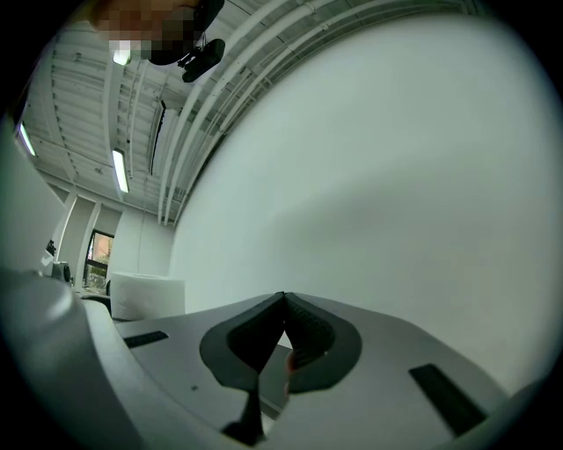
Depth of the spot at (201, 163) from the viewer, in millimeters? 1558 millimeters
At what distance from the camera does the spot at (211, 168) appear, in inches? 53.1 inches
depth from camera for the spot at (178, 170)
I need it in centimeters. 162.1 centimeters
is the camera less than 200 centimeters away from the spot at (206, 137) yes
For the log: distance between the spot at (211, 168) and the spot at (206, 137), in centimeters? 46.4 centimeters
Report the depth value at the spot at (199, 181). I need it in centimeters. 175.2 centimeters
